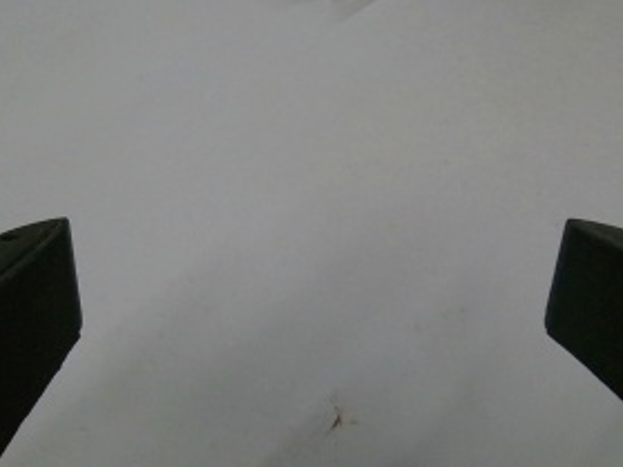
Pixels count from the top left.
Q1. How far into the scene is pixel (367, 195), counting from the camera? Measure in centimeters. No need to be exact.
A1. 19 centimeters.

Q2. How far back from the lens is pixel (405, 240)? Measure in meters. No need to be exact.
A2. 0.17 meters.

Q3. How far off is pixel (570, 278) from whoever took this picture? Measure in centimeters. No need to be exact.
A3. 9 centimeters.

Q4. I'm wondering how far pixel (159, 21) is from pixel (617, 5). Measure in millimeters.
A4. 239 millimeters.

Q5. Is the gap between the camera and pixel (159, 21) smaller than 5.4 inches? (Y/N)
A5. N.

